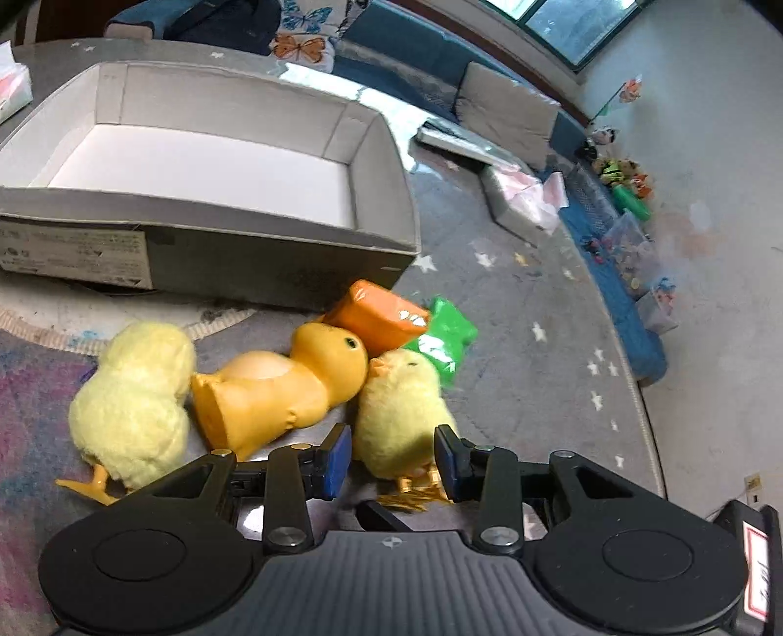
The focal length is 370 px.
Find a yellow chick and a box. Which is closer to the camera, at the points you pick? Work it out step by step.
Yellow chick: pixel (401, 402), depth ≈ 17.1 cm
Box: pixel (172, 177), depth ≈ 22.5 cm
Comparison: 17.1 < 22.5
Answer: yellow chick
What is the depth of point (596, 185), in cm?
180.3
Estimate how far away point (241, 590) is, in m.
0.044
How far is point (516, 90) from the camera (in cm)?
147.8
